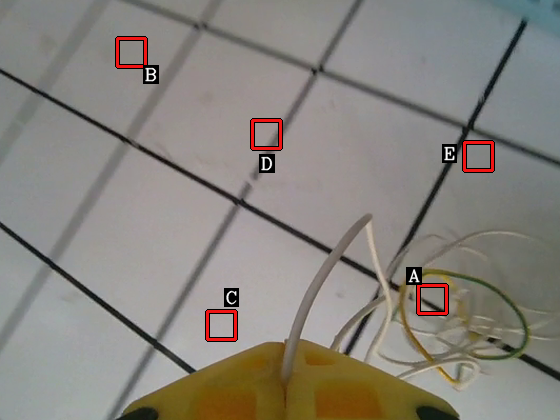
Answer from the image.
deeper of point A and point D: Point D
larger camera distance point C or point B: Point B
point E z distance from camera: 0.233 meters
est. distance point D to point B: 0.135 meters
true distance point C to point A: 0.119 meters
